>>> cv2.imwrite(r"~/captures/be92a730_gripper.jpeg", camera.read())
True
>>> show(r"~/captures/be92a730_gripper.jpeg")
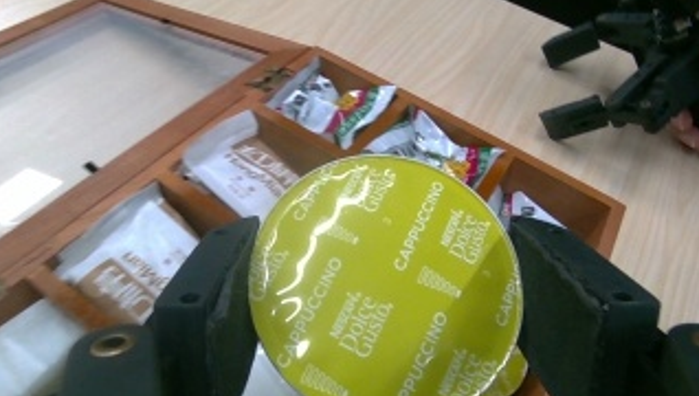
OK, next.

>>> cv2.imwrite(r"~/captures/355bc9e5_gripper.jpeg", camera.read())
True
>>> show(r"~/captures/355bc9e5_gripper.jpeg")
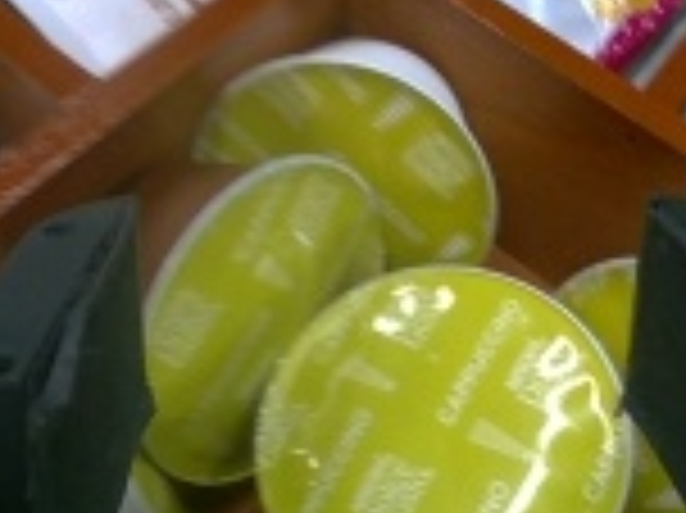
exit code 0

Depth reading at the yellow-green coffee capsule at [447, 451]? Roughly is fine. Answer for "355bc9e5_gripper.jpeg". The depth is 14 cm.
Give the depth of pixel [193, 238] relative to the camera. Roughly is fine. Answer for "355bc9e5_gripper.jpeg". The depth is 13 cm.
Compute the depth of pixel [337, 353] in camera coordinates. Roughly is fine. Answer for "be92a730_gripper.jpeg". 8 cm, roughly.
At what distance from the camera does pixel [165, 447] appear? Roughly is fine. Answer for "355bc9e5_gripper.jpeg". Somewhere near 14 cm.
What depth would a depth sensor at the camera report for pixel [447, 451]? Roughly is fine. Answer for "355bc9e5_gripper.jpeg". 14 cm, roughly.
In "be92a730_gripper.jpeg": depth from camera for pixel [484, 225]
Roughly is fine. Roughly 9 cm from the viewpoint.
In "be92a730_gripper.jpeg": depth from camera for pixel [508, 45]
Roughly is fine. 43 cm, roughly.
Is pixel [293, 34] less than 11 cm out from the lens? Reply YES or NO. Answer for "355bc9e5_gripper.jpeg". NO
